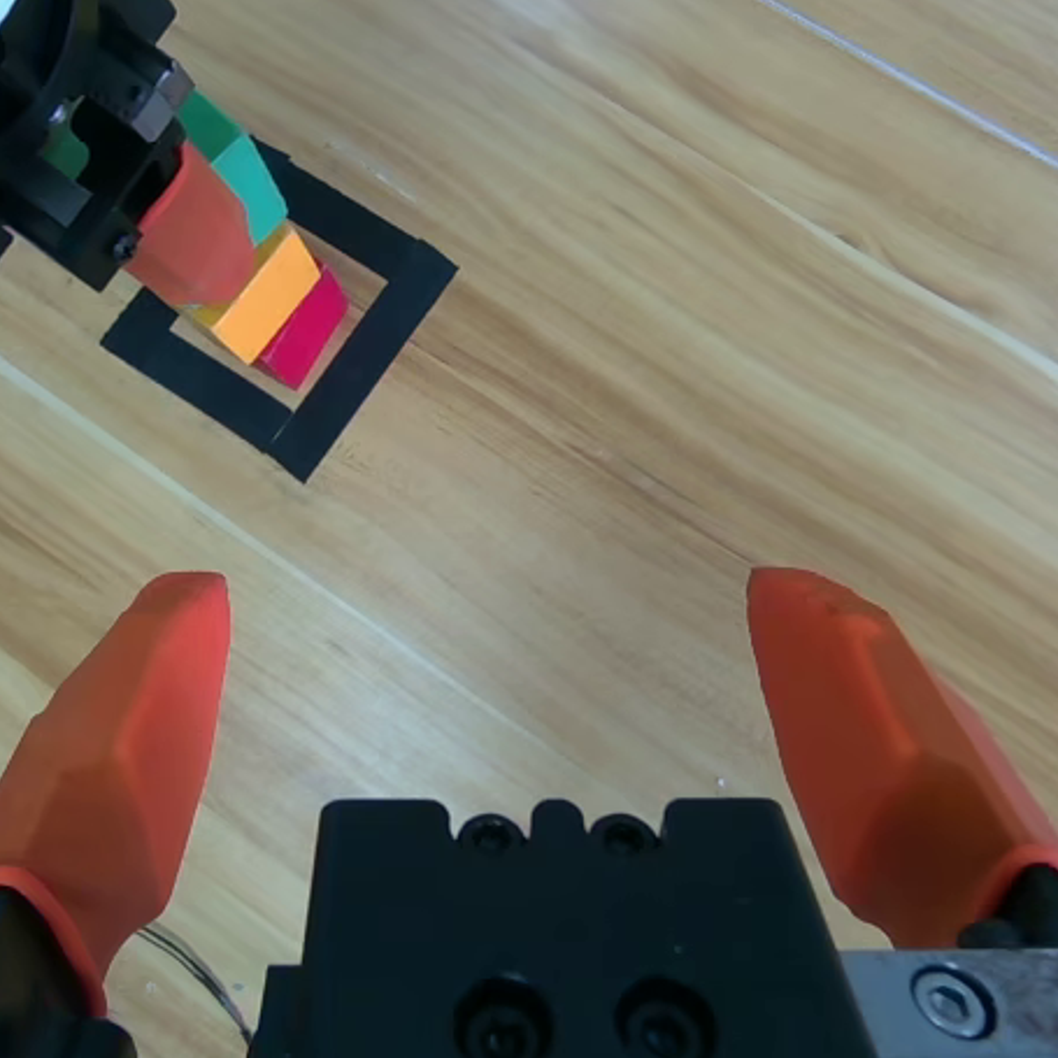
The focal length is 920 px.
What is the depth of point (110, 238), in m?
0.168
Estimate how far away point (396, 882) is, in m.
0.078
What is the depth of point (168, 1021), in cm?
32.9
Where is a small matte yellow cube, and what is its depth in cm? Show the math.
Pixel: (254, 317)
Opposite edges: (220, 339), (308, 250)
Size in the image = √((308 - 220)² + (339 - 250)²) = 125 px
Physical size ≈ 4.1 cm
Depth = focal length × physical size / size in the image = 920 × 4.1 / 125 = 30.2 cm
